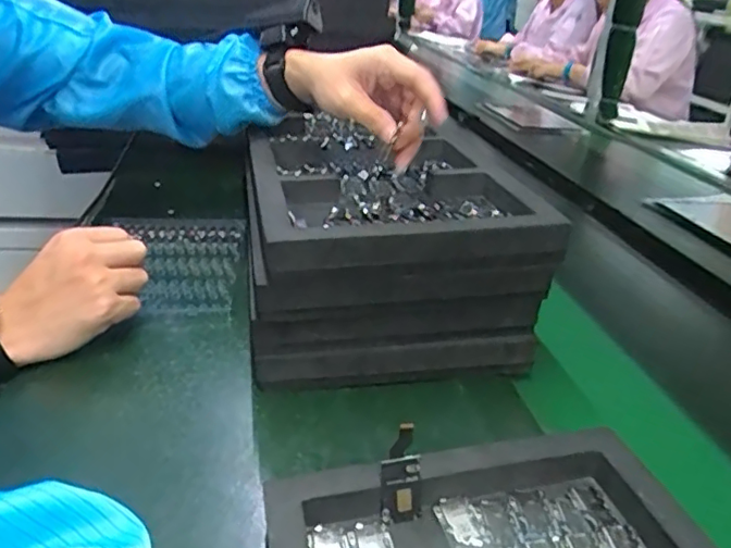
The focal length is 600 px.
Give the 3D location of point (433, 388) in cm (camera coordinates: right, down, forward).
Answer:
(5.3, 9.0, 47.5)

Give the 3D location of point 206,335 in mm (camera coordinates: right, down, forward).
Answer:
(-137, 53, 519)

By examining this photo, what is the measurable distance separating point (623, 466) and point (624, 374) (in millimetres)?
164

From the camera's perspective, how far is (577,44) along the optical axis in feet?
7.332

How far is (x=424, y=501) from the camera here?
1.148 feet

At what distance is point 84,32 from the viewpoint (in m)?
0.626

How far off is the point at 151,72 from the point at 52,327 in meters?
0.305

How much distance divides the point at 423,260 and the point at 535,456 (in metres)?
0.149

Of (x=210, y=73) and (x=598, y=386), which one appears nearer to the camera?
(x=598, y=386)

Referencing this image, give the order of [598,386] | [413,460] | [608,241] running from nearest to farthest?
1. [413,460]
2. [598,386]
3. [608,241]

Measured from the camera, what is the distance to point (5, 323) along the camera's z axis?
17.88 inches

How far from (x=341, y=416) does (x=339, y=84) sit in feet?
0.907

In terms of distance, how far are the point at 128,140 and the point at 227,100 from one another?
31.3cm

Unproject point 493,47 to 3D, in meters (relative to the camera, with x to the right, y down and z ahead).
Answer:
(0.542, -0.962, 2.566)

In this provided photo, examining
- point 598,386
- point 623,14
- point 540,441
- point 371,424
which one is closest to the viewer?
point 540,441

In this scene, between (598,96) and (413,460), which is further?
(598,96)

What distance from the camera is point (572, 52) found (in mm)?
2211

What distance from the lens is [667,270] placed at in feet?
2.473

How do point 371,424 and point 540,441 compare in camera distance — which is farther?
point 371,424

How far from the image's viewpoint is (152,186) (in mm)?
850

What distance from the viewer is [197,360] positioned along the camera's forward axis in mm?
488

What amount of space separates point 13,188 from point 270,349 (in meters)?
0.617

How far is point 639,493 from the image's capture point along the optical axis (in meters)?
0.340
